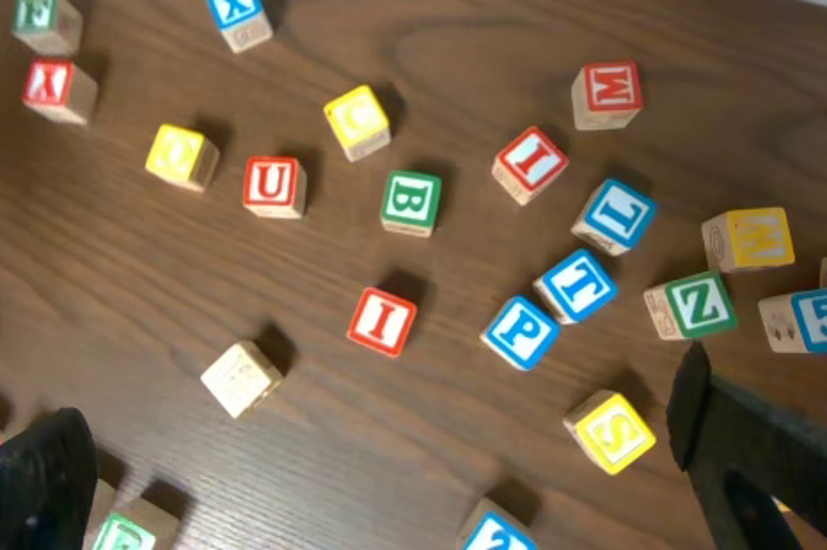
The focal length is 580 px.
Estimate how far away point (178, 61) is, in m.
0.395
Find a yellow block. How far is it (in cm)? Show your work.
Position in the image: (176, 151)
Endpoints: (165, 178), (184, 130)
Span in the image = √((184 - 165)² + (178 - 130)²) = 52 px
Actual span ≈ 3.1 cm
Distance = focal length · actual span / span in the image = 580 · 3.1 / 52 = 34.6 cm
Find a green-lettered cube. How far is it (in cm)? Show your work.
Position in the image: (412, 194)
Endpoints: (405, 233), (416, 172)
Span in the image = √((416 - 405)² + (233 - 172)²) = 62 px
Actual span ≈ 3.5 cm
Distance = focal length · actual span / span in the image = 580 · 3.5 / 62 = 32.7 cm
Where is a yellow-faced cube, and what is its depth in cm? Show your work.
Position in the image: (357, 117)
Endpoints: (345, 95), (373, 151)
Span in the image = √((373 - 345)² + (151 - 95)²) = 63 px
Actual span ≈ 3.7 cm
Distance = focal length · actual span / span in the image = 580 · 3.7 / 63 = 34.1 cm
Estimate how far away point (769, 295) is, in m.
0.323
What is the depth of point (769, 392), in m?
0.314
